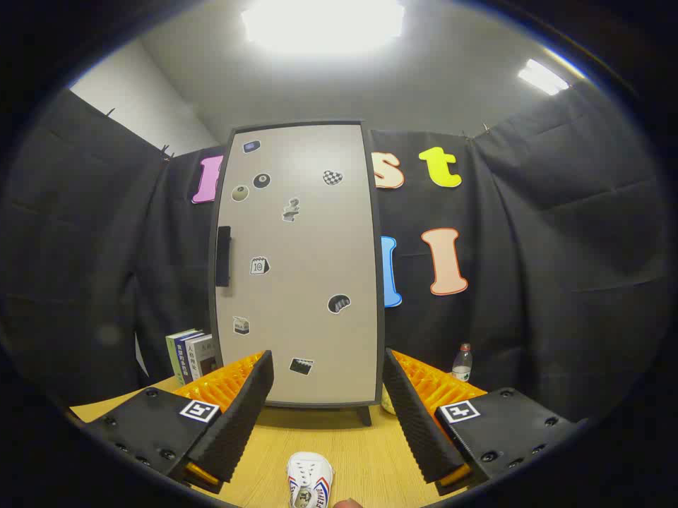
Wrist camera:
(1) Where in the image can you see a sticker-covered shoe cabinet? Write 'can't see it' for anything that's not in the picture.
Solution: (300, 268)
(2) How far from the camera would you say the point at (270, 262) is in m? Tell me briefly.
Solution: Estimated at 0.484m.
